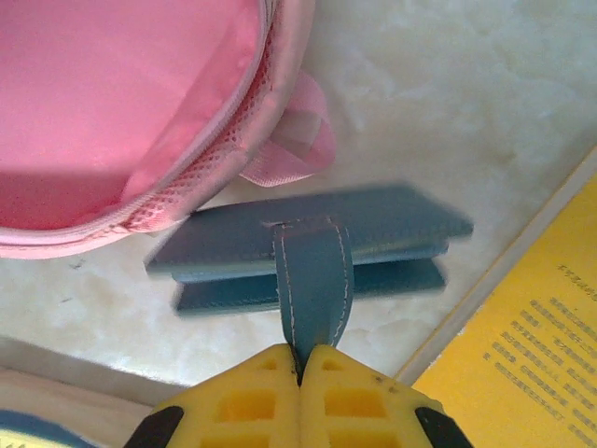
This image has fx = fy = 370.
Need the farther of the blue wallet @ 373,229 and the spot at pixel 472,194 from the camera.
The spot at pixel 472,194

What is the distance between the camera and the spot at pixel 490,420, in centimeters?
18.5 centimeters

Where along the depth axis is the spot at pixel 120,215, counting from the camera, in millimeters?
145 millimeters

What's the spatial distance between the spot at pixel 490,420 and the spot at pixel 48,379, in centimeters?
25.0 centimeters

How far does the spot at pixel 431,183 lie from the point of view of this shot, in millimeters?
205 millimeters

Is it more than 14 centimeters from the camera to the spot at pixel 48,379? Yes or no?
Yes

